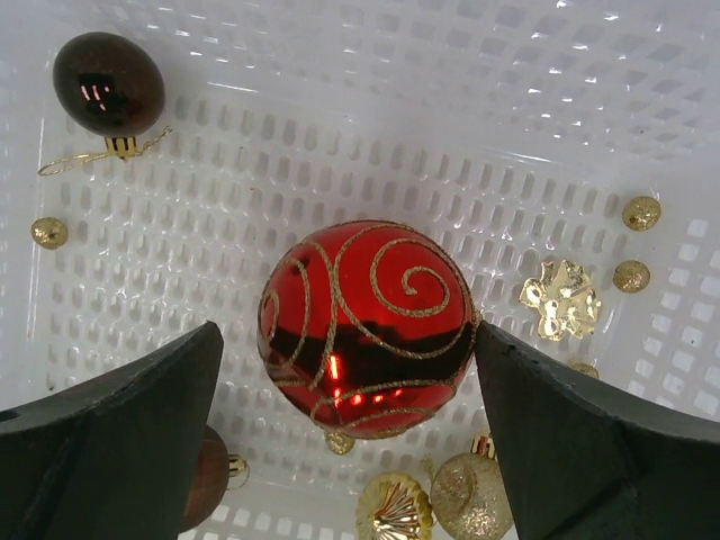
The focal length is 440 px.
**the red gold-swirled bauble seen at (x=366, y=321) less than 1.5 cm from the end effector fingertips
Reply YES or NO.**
NO.

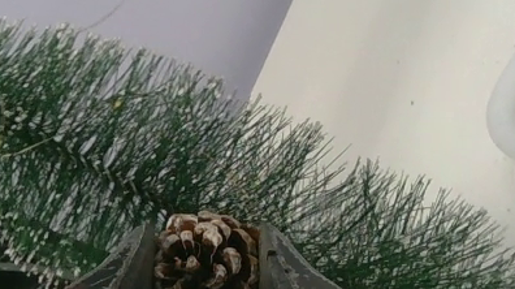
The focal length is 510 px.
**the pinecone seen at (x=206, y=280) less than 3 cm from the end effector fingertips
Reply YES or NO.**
YES.

